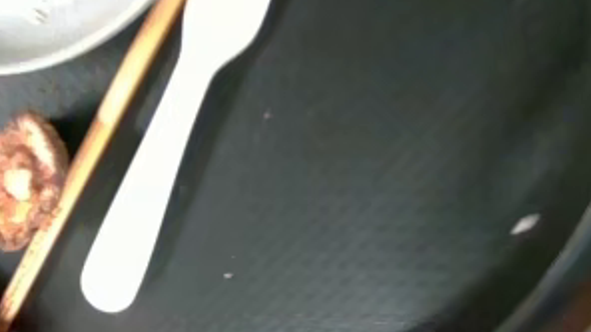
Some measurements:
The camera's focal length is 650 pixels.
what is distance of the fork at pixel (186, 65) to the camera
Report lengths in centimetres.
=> 21.3 cm or so.
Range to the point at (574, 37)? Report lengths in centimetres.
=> The depth is 20.5 cm.
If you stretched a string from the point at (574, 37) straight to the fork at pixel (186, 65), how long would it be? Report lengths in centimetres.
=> My estimate is 12.1 cm.
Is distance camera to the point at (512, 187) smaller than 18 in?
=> Yes.
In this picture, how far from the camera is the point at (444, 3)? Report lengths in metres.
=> It's about 0.208 m away.
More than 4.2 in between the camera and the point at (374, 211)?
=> Yes.
